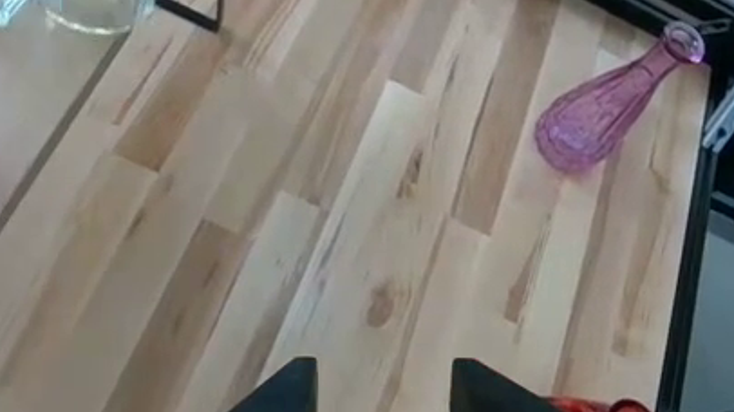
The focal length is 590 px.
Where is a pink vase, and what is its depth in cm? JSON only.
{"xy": [590, 118], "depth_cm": 50.3}
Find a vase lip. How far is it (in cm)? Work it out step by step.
Position in the image: (682, 40)
Opposite edges: (666, 25), (701, 60)
Span in pixels = √((701 − 666)² + (60 − 25)²) = 49 px
Real span ≈ 3.5 cm
Distance = focal length × real span ÷ span in pixels = 590 × 3.5 ÷ 49 = 42.1 cm
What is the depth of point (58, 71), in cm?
29.4
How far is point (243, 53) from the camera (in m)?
0.491
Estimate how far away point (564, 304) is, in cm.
49.7
